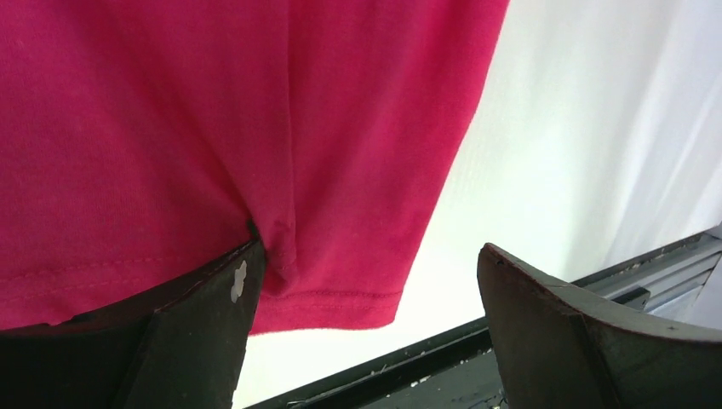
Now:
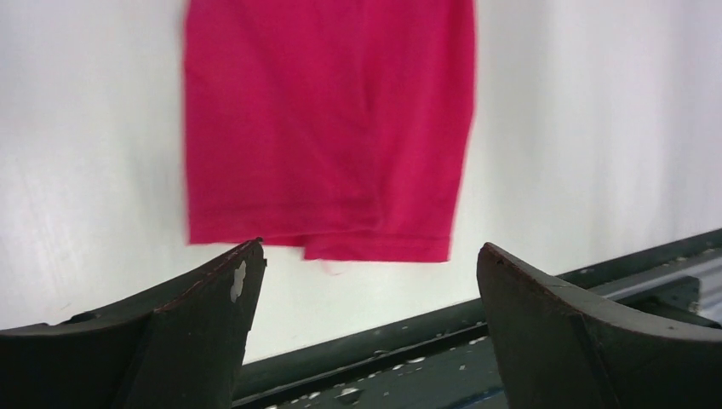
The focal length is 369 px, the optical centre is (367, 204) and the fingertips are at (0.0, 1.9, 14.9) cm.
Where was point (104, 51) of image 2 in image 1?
out of view
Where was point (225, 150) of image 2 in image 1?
out of view
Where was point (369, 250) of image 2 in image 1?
[275, 316]
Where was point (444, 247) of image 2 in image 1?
[390, 307]
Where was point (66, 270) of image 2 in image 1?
out of view
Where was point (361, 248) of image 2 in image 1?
[264, 314]
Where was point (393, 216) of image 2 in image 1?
[318, 266]
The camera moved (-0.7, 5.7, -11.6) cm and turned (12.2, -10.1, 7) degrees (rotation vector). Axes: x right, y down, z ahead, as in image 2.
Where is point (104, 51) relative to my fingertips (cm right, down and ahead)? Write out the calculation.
In image 1: out of view, so can't triangulate
Depth by eye ≈ 20.0 cm
Right of the camera ≈ -14.5 cm
Down from the camera ≈ -8.4 cm
From the fingertips = (right, down, depth) - fingertips = (-14.5, -8.4, 20.0) - (0.0, 1.9, 14.9) = (-14.5, -10.3, 5.1) cm
Is that point where the fingertips would close? no
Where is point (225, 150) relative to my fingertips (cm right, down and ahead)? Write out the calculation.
In image 1: out of view, so can't triangulate
Depth by eye ≈ 22.9 cm
Right of the camera = (x - centre x) * depth / focal length = (225 - 367) * 22.9 / 369 = -8.8 cm
Down from the camera = (y - centre y) * depth / focal length = (150 - 204) * 22.9 / 369 = -3.4 cm
From the fingertips = (right, down, depth) - fingertips = (-8.8, -3.4, 22.9) - (0.0, 1.9, 14.9) = (-8.8, -5.3, 8.0) cm
Is that point where the fingertips would close? no
